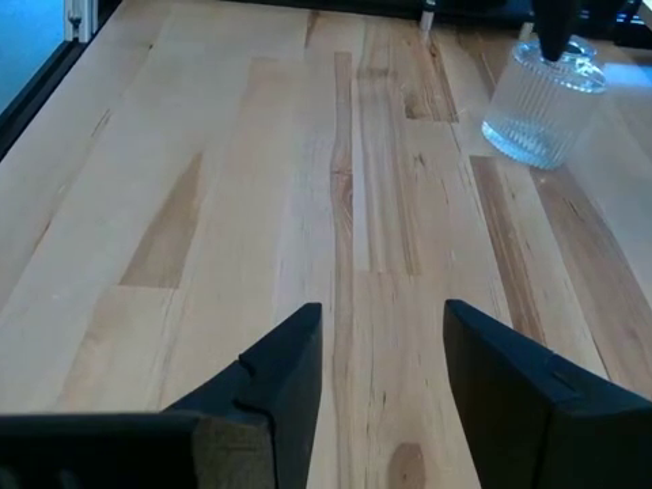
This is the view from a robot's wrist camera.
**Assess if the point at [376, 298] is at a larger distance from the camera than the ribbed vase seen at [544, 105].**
no

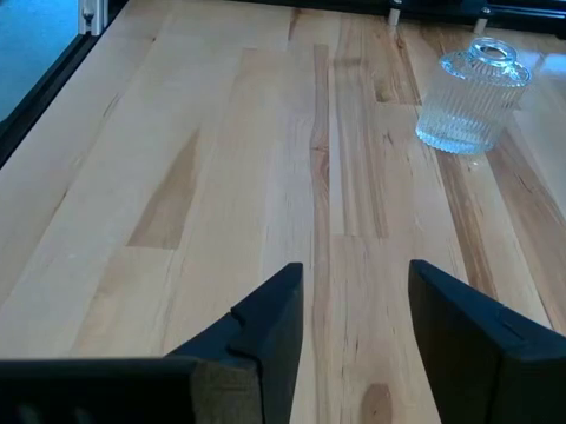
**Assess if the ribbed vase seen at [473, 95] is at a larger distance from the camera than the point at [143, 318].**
yes

